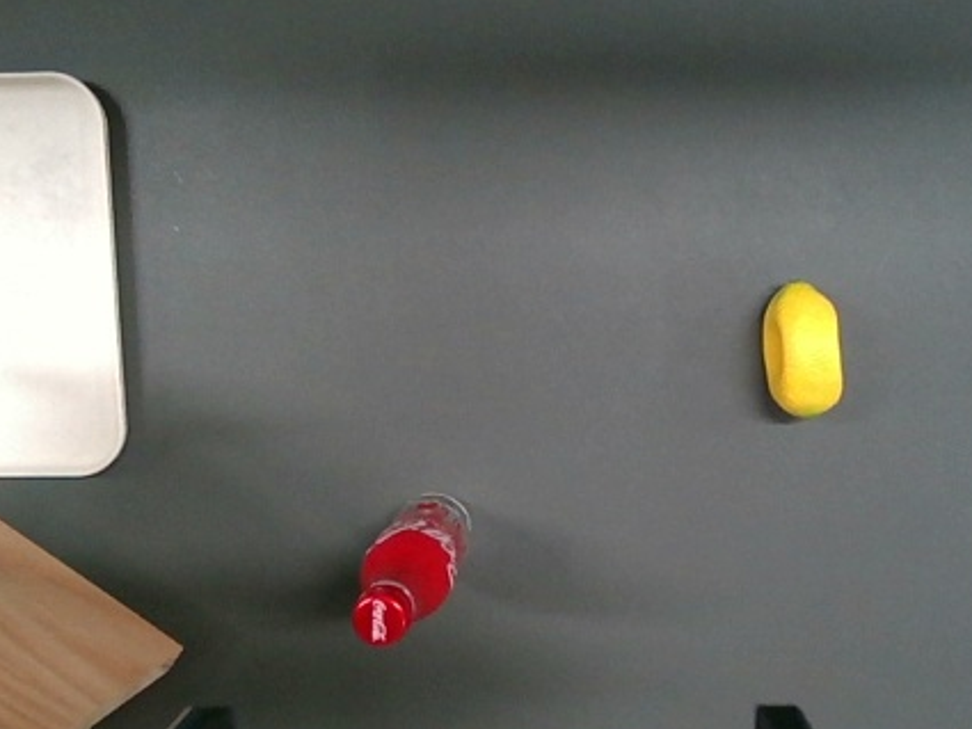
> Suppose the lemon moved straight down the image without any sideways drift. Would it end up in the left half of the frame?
No
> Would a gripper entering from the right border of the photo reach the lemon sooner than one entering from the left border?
Yes
